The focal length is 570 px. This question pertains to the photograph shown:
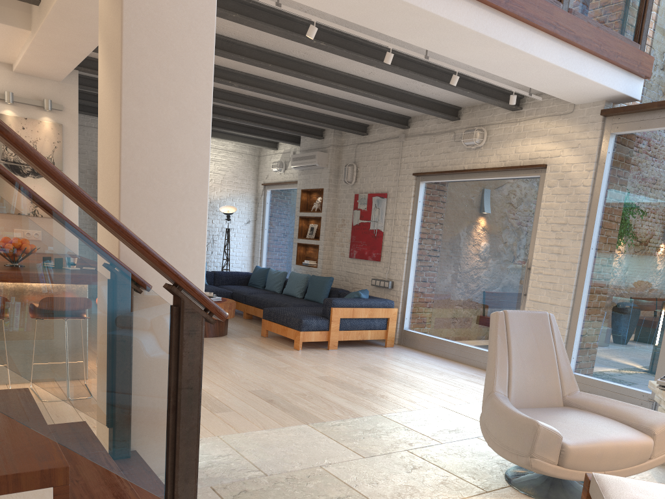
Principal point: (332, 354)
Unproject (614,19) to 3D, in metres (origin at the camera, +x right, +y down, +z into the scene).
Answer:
(2.43, -2.89, 4.88)

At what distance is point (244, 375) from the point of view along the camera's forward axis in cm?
543

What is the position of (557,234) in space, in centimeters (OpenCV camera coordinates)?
(231, -124, 582)

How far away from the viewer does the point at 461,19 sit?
12.8 ft

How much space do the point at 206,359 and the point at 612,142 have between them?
4553 millimetres

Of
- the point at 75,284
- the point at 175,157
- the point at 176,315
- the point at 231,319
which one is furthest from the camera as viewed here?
the point at 231,319

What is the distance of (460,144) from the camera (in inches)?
269

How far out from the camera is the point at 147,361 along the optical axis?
197cm

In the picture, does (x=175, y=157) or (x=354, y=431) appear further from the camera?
(x=354, y=431)

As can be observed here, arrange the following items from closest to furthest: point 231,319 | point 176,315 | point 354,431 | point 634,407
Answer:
point 176,315 < point 634,407 < point 354,431 < point 231,319

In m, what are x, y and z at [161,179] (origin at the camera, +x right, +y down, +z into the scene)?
(-0.84, -0.87, 2.79)

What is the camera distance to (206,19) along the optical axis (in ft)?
9.03

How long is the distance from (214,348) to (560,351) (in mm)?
4049

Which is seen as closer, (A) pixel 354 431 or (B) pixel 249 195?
(A) pixel 354 431

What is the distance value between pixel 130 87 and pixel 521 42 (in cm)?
308

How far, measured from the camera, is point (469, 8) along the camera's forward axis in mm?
3909

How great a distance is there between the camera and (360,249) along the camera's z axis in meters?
8.48

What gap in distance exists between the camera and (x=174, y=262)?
115 inches

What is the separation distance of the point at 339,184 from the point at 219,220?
9.79 feet

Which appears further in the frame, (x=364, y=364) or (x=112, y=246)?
(x=364, y=364)

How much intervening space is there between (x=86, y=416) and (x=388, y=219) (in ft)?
21.8

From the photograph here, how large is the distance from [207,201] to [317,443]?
172 cm

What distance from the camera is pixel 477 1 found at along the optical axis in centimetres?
394
